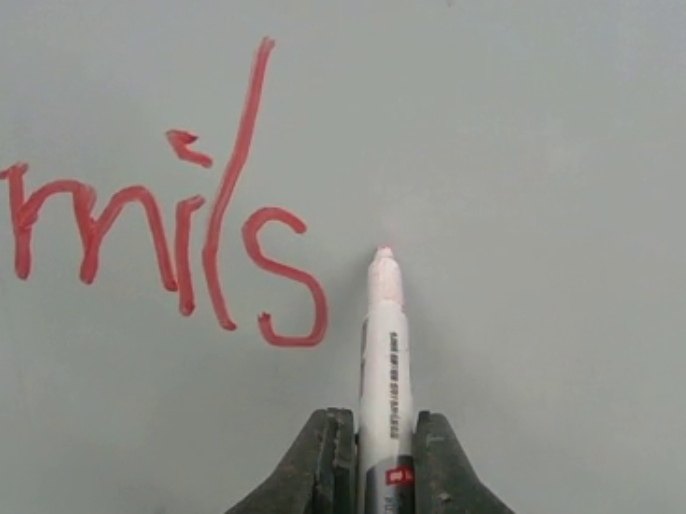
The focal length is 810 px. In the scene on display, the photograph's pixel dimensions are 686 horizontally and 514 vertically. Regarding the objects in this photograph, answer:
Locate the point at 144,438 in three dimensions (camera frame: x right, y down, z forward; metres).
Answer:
(-0.056, 0.052, 0.233)

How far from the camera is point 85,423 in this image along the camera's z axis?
23.4cm

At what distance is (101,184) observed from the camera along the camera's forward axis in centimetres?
20.8

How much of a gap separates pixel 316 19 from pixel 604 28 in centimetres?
6.4

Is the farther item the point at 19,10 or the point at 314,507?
the point at 19,10

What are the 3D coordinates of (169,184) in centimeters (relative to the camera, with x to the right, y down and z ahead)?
(-4.2, -1.8, 20.6)

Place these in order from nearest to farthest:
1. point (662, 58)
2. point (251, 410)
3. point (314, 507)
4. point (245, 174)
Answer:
point (314, 507) < point (662, 58) < point (245, 174) < point (251, 410)

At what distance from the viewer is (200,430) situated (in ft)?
0.755

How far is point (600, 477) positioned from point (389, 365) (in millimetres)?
104

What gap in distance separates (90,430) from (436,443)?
0.142m

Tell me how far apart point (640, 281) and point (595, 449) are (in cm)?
5.1

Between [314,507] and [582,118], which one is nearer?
[314,507]

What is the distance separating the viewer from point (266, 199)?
204 mm

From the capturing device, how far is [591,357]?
0.685 feet

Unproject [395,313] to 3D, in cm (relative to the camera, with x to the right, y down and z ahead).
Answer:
(1.1, 1.2, 17.0)

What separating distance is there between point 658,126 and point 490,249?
49 mm

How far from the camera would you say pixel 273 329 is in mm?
217

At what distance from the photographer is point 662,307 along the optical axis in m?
0.202

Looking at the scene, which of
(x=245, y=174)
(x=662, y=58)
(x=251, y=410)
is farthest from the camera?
(x=251, y=410)

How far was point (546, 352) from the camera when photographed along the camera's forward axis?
210 millimetres

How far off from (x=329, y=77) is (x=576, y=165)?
62mm

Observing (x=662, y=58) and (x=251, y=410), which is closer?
(x=662, y=58)

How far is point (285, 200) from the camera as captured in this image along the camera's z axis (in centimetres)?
20.4
